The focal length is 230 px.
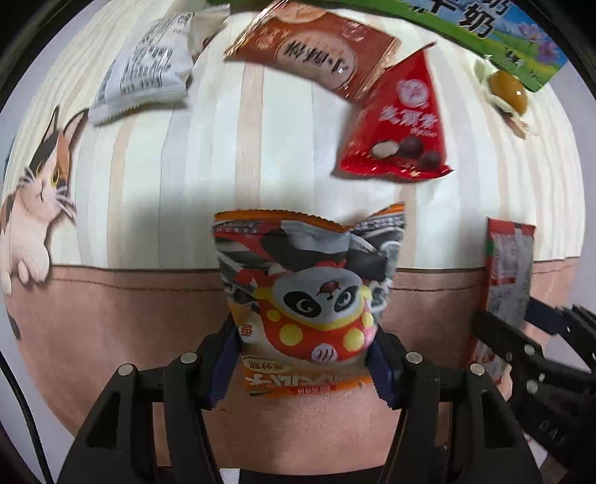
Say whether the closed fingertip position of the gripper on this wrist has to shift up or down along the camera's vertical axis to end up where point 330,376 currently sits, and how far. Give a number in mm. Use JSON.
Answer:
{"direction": "down", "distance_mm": 21}

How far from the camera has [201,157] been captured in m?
0.10

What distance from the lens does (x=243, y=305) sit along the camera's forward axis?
0.09 meters

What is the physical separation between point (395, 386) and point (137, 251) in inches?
5.23

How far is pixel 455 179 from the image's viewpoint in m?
0.11

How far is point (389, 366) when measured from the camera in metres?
0.07

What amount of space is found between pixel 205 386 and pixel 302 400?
0.251 ft

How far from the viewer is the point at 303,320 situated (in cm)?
8.4

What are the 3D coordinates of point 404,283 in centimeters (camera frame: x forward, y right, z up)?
(11.2, 5.5, -1.6)

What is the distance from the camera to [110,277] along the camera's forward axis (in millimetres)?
100

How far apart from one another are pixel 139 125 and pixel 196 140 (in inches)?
1.77

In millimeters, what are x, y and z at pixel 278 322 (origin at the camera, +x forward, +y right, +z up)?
(85, -8, -27)

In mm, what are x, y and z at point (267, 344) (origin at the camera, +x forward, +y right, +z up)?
(88, -13, -37)

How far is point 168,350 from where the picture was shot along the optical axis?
0.10 meters

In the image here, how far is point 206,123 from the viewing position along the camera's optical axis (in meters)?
0.10

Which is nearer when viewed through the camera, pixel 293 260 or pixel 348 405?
pixel 293 260

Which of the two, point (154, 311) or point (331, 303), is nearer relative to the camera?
point (331, 303)

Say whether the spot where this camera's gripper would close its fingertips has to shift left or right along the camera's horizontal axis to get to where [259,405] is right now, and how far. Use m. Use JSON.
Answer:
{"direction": "left", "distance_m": 0.024}

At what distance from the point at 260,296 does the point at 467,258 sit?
122 mm

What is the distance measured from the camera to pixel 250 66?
9.6cm

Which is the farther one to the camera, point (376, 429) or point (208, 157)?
point (376, 429)

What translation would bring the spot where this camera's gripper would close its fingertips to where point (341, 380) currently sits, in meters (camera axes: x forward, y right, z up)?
(-0.037, 0.019, -0.025)

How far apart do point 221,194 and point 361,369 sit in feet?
0.34

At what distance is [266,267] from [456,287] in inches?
4.51

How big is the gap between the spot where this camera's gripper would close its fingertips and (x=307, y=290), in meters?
0.05
